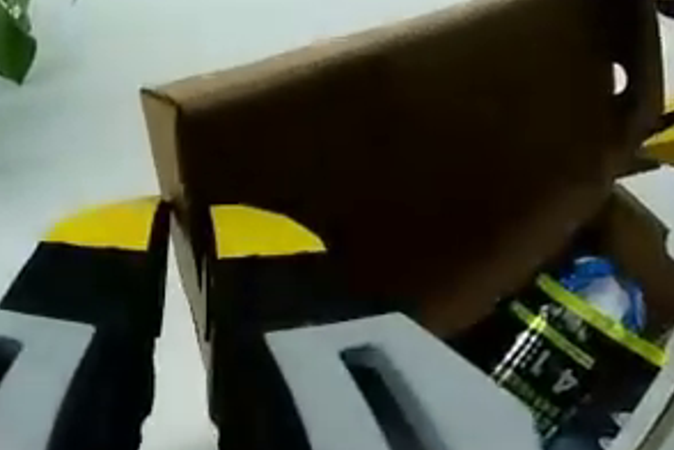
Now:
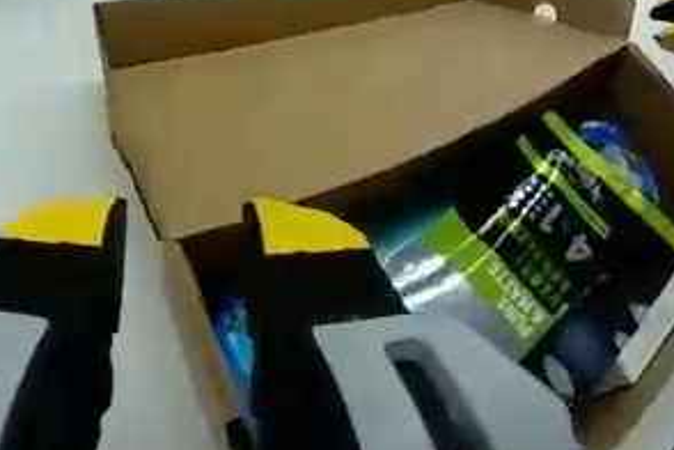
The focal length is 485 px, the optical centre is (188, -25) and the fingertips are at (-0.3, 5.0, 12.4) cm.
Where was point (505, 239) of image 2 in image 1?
[502, 383]
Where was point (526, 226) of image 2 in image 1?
[518, 373]
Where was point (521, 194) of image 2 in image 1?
[515, 348]
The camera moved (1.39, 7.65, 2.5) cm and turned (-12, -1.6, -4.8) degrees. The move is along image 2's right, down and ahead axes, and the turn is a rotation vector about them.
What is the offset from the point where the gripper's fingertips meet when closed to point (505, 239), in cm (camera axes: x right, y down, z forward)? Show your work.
Same point in image 1: (502, 383)
Lens distortion: too large to triangulate
Depth ≈ 14.9 cm
Right of the camera ≈ 13.4 cm
Down from the camera ≈ 11.1 cm
Offset = (right, down, depth) − fingertips = (13.4, 11.1, 14.9) − (-0.3, 5.0, 12.4) = (13.7, 6.1, 2.5) cm
Between the fingers? no
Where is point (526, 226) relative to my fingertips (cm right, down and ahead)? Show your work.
Same point in image 1: (518, 373)
Lens distortion: too large to triangulate
Depth ≈ 15.0 cm
Right of the camera ≈ 14.6 cm
Down from the camera ≈ 10.8 cm
Offset = (right, down, depth) − fingertips = (14.6, 10.8, 15.0) − (-0.3, 5.0, 12.4) = (14.9, 5.8, 2.6) cm
Between the fingers? no
